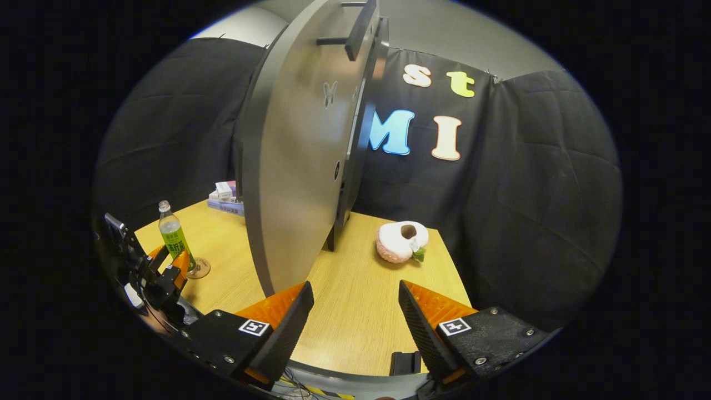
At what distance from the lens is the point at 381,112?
825 millimetres

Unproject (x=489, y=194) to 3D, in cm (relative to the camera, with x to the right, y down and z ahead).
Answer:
(67.5, -5.5, 71.9)

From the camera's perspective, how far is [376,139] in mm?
851

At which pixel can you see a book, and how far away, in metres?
[231,200], 0.524 metres

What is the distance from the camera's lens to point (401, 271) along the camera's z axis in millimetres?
483

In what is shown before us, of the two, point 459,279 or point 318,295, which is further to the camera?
point 459,279

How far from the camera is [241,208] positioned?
52.5cm

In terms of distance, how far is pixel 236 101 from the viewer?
68.4cm

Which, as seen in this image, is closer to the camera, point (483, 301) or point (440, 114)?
point (483, 301)

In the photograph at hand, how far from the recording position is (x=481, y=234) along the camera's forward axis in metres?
0.729

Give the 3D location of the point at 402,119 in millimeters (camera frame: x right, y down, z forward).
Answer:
(247, -511, 819)

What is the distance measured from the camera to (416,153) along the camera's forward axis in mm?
851

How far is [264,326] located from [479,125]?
1.191m

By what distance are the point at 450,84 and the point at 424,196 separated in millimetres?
846

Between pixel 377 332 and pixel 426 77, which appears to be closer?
pixel 377 332

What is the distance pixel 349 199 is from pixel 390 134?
56.6cm

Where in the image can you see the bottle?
(176, 239)

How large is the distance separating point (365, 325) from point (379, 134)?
89.3 cm

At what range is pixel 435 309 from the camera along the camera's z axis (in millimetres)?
89
